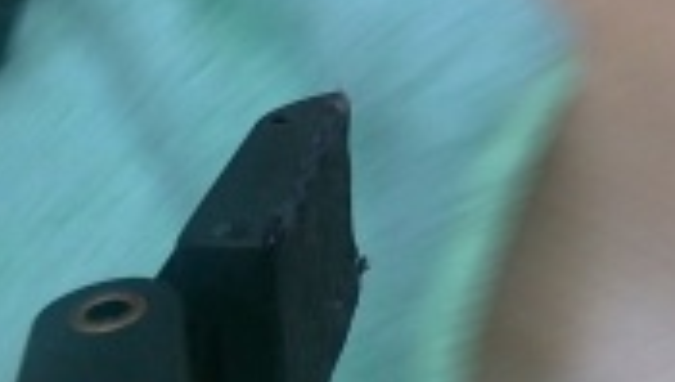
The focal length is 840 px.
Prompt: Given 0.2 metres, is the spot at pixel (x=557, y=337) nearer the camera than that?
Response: Yep.

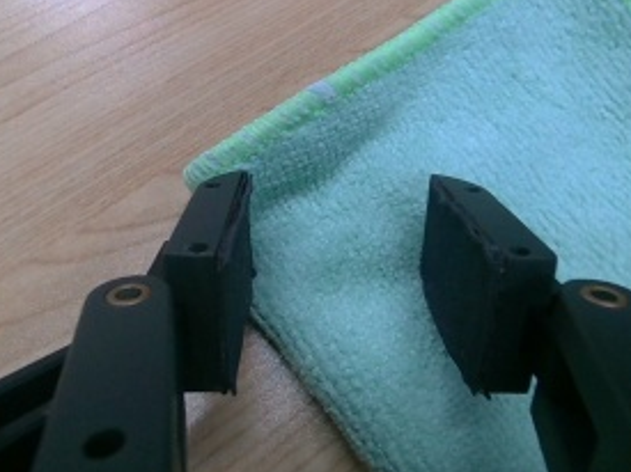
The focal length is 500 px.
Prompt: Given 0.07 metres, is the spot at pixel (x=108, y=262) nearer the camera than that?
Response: Nope.

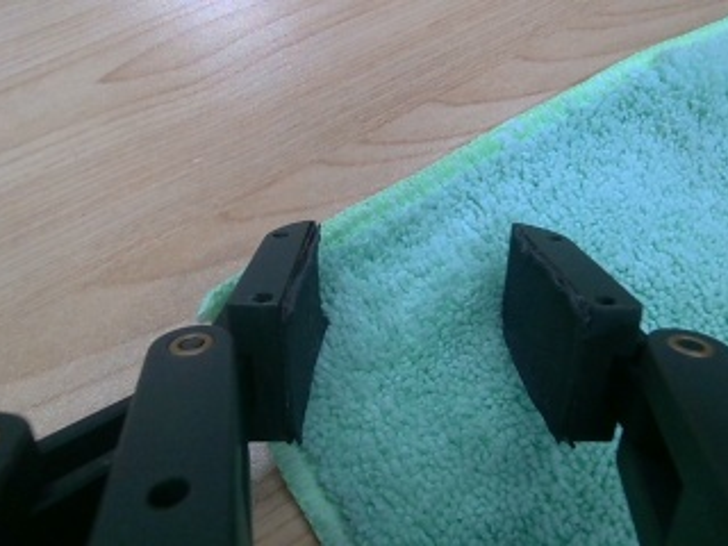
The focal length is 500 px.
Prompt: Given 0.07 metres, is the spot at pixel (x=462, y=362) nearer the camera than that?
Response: Nope.

